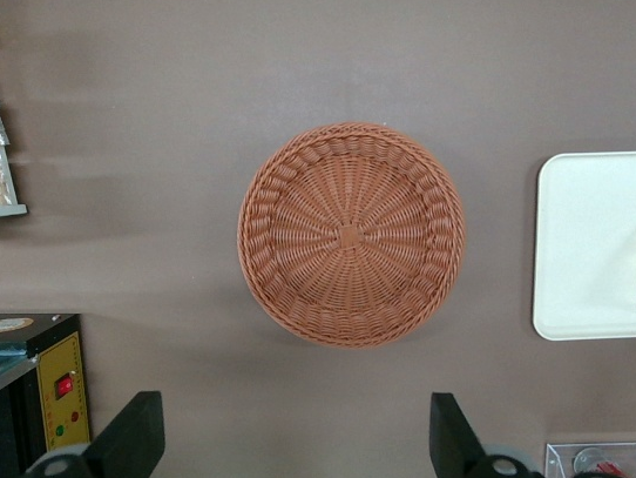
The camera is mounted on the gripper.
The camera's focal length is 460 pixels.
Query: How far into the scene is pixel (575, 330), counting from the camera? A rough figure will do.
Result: approx. 64 centimetres
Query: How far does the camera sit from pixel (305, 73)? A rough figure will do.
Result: approx. 61 centimetres
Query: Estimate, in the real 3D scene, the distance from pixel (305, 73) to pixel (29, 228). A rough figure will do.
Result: approx. 44 centimetres
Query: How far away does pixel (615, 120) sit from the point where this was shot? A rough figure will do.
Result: approx. 61 centimetres
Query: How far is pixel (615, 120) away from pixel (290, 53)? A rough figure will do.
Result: approx. 45 centimetres
